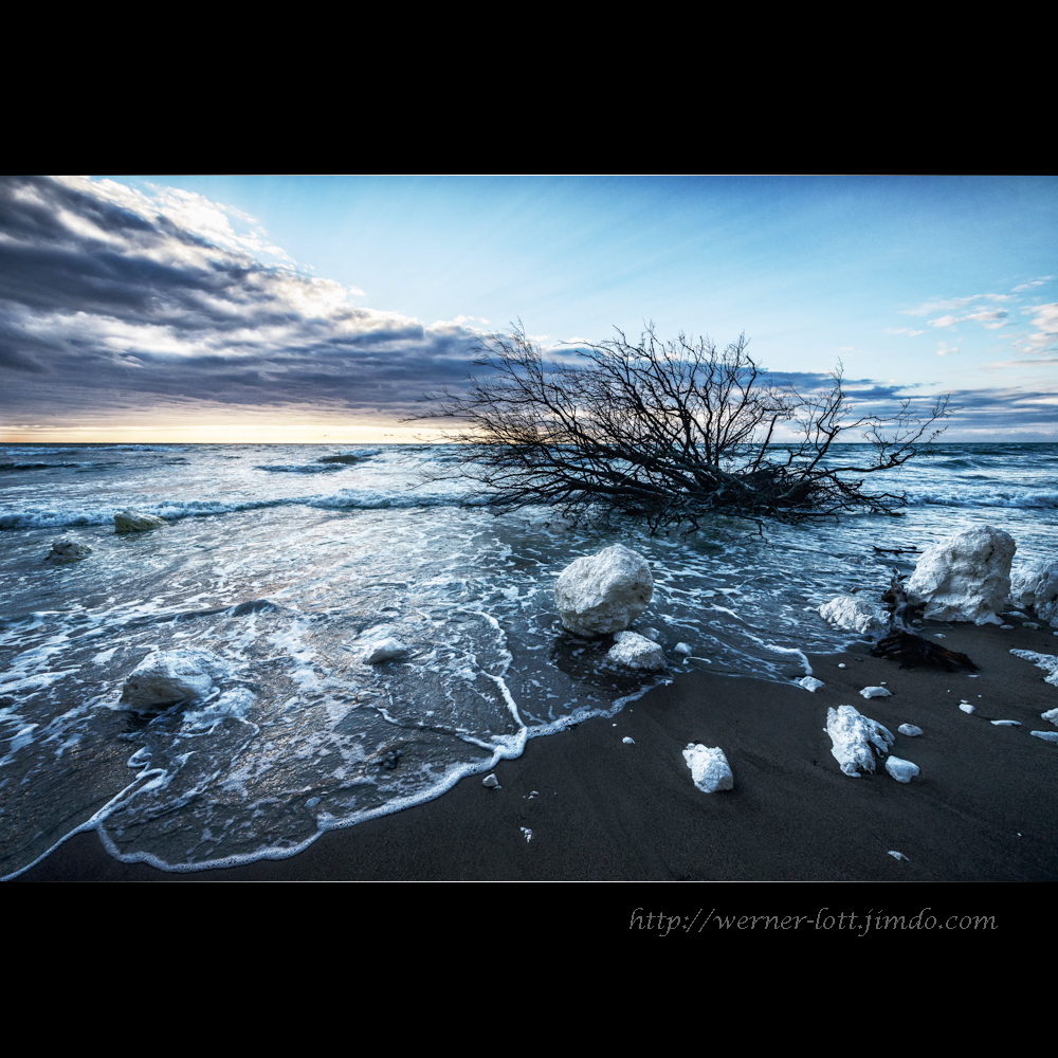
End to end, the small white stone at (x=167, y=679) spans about 0.43 m.
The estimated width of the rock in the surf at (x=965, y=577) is 0.69 m.
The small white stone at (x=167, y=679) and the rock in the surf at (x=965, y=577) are 4.35 m apart.
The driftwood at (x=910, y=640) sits 2.39 m from the camera.
